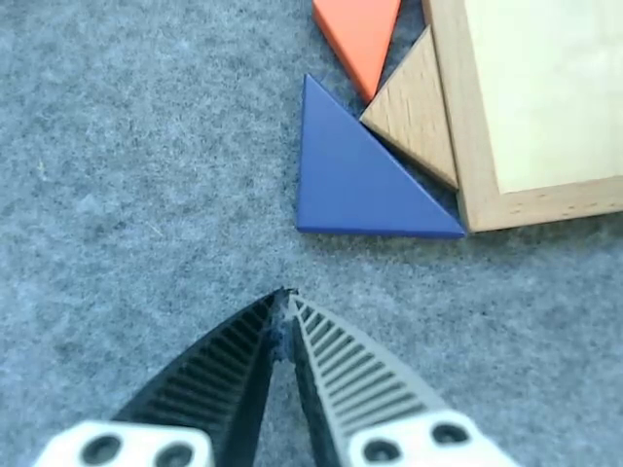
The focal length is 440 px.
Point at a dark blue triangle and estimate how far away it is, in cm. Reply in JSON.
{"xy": [354, 172], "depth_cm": 12.0}
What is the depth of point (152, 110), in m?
0.136
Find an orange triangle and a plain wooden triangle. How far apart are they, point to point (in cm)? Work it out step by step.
Orange triangle: at (358, 34), depth ≈ 12.2 cm
Plain wooden triangle: at (416, 109), depth ≈ 12.0 cm
Offset in the image plane ≈ 2.6 cm
Depth offset = 12.2 - 12.0 = 0.2 cm
Total distance = sqrt(offset in the image plane^2 + depth offset^2) = sqrt(2.6^2 + 0.2^2) = 2.6 cm
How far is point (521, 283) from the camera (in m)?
0.125
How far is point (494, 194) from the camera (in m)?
0.118
